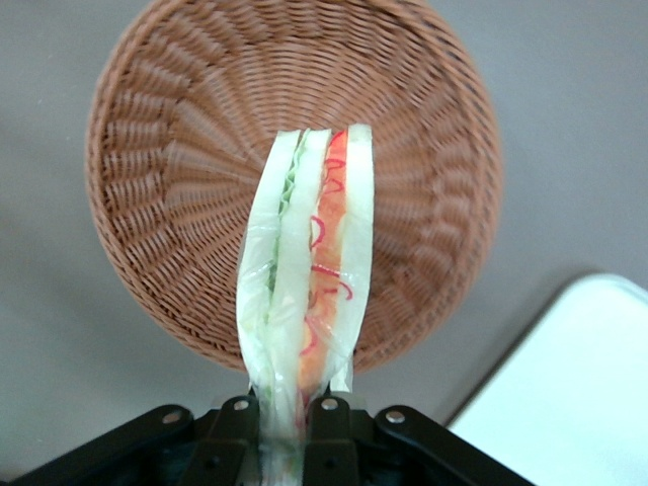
Which is the far one, the surface at (x=506, y=443) or the surface at (x=617, y=167)? Reply in plain English.
The farther one is the surface at (x=506, y=443).
Estimate depth: the surface at (x=225, y=285). (Unit: centimetres) Reply in plain English.
Somewhere near 34.0 centimeters.
what depth is the surface at (x=284, y=388) at
(Unit: centimetres) Reply in plain English.
13.9 centimeters or so.
whether the surface at (x=446, y=199) is farther from the viewer than the surface at (x=118, y=389)
Return a boolean.
False
Please report the distance between the lens and the surface at (x=106, y=362). (Unit: centimetres) Reply in plain English.
The depth is 39.3 centimeters.
How much is the distance from the surface at (x=118, y=389) to the surface at (x=506, y=443) in centimetres? Reply in plain English.
Close to 38.2 centimeters.
